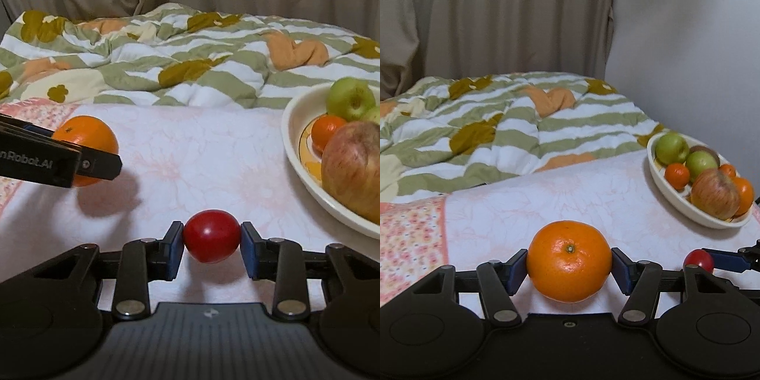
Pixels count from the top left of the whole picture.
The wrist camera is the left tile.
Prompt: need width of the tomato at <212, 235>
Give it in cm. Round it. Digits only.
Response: 3

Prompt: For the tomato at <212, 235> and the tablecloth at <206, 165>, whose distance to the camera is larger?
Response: tablecloth

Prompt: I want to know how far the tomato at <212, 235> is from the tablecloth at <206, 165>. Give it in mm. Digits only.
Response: 121

